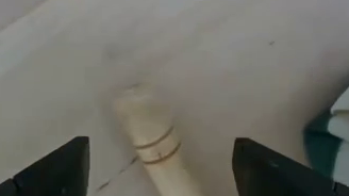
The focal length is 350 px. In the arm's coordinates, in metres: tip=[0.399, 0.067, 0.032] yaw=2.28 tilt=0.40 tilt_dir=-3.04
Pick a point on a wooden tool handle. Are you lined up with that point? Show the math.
Wooden tool handle: pixel (165, 175)
Going straight down, the gripper lands at: (138, 138)
Gap right in the image ≈ 0.011 m
Gap up in the image ≈ -0.015 m
Image right, in the arm's axes = (cos(yaw), sin(yaw)) = (cos(2.28), sin(2.28)) = (-0.651, 0.759)
Image up, in the arm's axes = (-sin(yaw), cos(yaw)) = (-0.759, -0.651)
Move = gap right · image right + gap up · image up = 0.011 · (-0.651, 0.759) + (-0.015) · (-0.759, -0.651) = (0.004, 0.018) m
Target = tip + move = (0.399, 0.067) + (0.004, 0.018) = (0.403, 0.085) m
Distance to move = √(0.004² + 0.018²) = 0.018 m
Lined up (within 0.02 m)? 0.018 < 0.02, so yes
